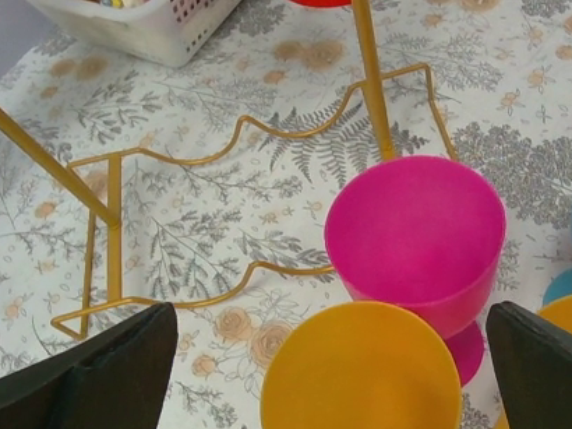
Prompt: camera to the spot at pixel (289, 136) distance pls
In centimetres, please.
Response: 52.7 centimeters.

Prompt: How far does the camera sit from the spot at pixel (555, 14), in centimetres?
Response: 52.4 centimeters.

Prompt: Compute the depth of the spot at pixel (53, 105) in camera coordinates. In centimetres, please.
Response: 64.9 centimeters.

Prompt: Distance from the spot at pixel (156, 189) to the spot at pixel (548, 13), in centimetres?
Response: 42.1 centimeters.

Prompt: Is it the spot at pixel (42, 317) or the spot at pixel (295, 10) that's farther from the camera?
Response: The spot at pixel (295, 10).

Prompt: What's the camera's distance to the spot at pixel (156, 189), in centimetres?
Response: 53.7 centimeters.

